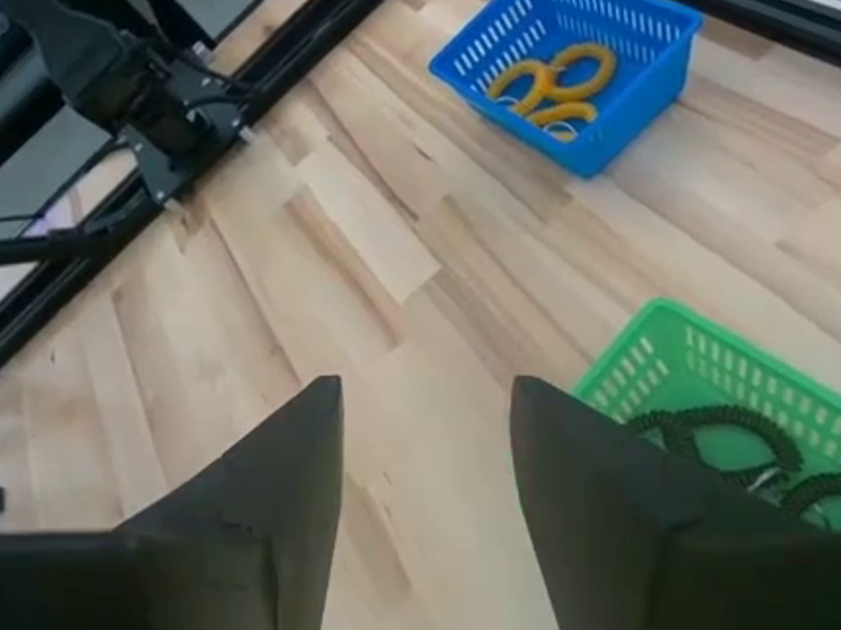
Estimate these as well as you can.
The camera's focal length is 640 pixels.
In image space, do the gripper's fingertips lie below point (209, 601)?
no
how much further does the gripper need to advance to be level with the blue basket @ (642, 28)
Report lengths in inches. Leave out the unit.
13.9
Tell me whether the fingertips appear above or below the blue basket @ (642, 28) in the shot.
below
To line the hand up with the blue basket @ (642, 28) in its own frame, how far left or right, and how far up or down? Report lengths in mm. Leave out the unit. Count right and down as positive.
(+166, -74)
